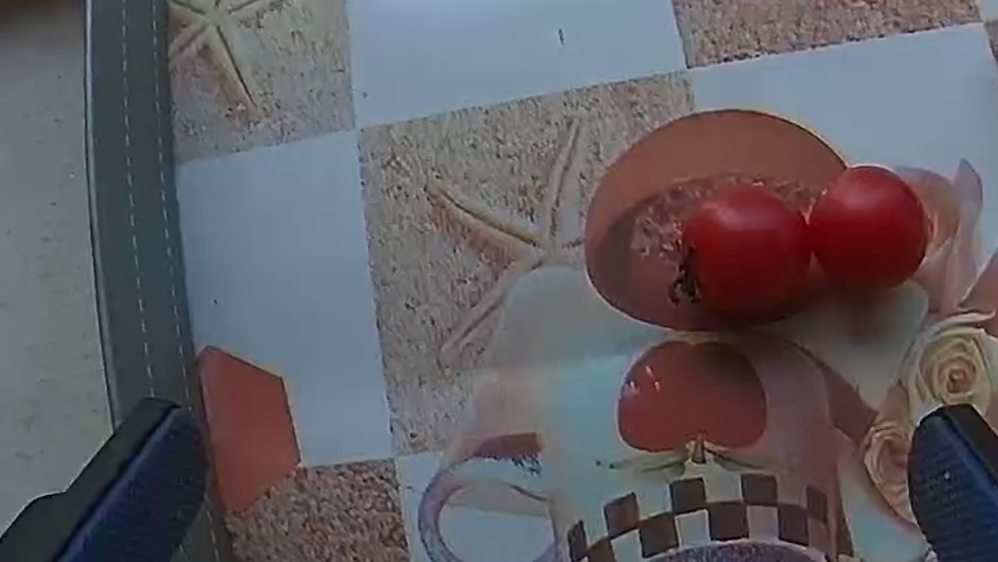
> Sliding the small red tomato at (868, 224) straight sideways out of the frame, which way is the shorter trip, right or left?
right
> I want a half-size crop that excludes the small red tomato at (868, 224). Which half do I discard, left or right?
right
